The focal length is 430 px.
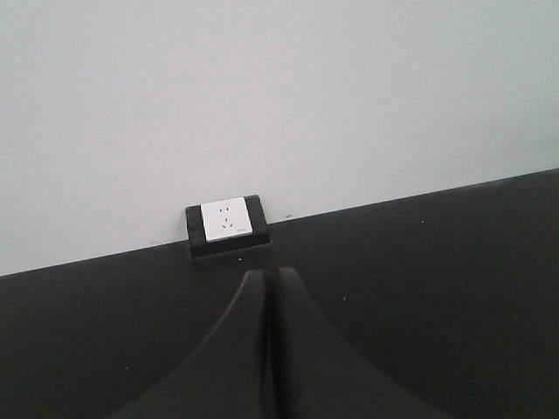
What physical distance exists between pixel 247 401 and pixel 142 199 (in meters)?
0.78

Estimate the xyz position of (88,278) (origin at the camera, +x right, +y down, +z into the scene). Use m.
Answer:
(-0.309, 0.148, 0.735)

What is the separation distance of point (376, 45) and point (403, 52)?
2.28 inches

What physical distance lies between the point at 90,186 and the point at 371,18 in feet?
1.93

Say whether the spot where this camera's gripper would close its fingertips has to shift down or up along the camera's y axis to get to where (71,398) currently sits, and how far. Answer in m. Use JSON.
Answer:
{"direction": "down", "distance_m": 0.194}

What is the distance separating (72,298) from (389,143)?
0.64m

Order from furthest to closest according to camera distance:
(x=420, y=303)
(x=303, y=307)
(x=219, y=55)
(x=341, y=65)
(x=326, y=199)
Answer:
(x=326, y=199)
(x=341, y=65)
(x=219, y=55)
(x=420, y=303)
(x=303, y=307)

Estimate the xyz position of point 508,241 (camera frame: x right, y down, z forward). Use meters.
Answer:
(0.379, 0.080, 0.690)

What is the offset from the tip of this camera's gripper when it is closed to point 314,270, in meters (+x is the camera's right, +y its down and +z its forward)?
(0.070, 0.095, 0.555)

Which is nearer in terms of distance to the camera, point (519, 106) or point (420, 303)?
point (420, 303)

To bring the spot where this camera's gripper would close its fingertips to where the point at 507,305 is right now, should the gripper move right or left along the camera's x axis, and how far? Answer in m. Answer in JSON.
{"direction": "right", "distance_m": 0.295}

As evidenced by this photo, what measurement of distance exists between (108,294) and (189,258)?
0.481 ft

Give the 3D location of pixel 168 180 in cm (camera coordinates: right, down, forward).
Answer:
(-19.0, -2.0, 80.1)

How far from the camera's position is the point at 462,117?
2.915 ft

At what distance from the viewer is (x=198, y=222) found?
0.80 metres

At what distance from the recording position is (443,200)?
2.872ft

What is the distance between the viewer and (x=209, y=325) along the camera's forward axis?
570 mm

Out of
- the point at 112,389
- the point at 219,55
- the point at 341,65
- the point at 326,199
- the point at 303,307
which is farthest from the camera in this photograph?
the point at 326,199

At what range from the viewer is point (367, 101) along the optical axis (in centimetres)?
83.2

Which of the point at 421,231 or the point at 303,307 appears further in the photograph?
the point at 421,231

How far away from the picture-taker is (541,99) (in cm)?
91.6

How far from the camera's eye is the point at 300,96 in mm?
801

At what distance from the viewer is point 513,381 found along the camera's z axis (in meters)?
0.42

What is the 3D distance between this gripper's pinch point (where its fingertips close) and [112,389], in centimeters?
43.6

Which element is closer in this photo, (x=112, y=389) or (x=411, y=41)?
(x=112, y=389)

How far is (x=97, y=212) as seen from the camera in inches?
31.16

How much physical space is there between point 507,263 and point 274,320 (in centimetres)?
63.4
